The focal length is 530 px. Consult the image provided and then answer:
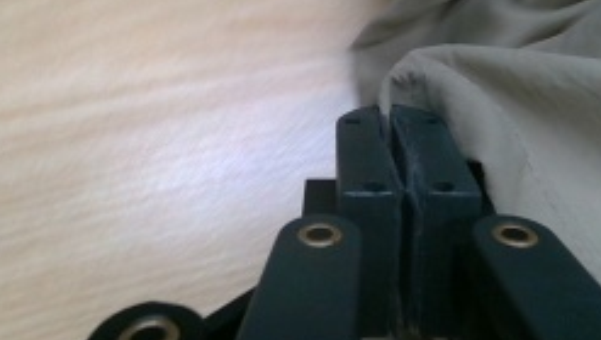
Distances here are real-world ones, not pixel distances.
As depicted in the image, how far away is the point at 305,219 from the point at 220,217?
66 mm

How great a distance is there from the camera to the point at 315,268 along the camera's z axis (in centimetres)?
6.8

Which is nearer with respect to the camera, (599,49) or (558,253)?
(558,253)

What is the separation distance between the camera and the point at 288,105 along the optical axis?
148 millimetres

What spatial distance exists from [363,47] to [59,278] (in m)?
0.102

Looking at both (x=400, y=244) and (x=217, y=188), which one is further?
(x=217, y=188)

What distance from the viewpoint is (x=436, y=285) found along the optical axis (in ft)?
0.268

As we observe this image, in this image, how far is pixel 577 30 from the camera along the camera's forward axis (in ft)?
0.432

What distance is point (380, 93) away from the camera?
132mm

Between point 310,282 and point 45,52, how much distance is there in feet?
0.449

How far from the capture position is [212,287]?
137mm

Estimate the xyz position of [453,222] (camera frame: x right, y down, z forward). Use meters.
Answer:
(0.023, 0.008, 0.079)

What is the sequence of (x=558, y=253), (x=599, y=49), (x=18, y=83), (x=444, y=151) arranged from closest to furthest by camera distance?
(x=558, y=253), (x=444, y=151), (x=599, y=49), (x=18, y=83)

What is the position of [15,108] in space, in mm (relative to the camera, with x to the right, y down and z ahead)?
(-84, -19, 160)

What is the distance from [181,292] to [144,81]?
0.062 m

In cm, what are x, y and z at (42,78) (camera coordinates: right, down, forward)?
(-7.8, -2.8, 16.2)

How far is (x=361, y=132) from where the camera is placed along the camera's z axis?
103mm

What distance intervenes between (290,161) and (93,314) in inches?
2.45

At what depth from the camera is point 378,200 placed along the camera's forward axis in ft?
0.263

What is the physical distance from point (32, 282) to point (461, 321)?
4.44 inches

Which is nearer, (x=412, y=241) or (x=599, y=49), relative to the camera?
(x=412, y=241)

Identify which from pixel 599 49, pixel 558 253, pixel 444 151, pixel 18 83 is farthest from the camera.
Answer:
pixel 18 83

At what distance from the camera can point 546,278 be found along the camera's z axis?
64mm
